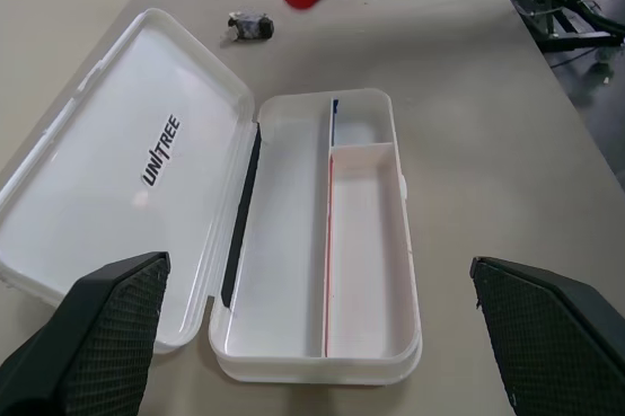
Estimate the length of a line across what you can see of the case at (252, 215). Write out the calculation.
Physical size ≈ 16.6 cm
Edge pixels: (40, 138), (413, 274)
Apparent size = √((413 − 40)² + (274 − 138)²) = 397 px
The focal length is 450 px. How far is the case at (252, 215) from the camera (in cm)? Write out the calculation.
Depth = focal length × physical size / apparent size = 450 × 16.6 / 397 = 18.8 cm
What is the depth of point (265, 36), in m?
0.419
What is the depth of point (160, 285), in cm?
10.0
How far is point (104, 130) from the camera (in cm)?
20.2
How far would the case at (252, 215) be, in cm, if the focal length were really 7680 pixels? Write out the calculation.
Depth = focal length × physical size / apparent size = 7680 × 16.6 / 397 = 321.1 cm
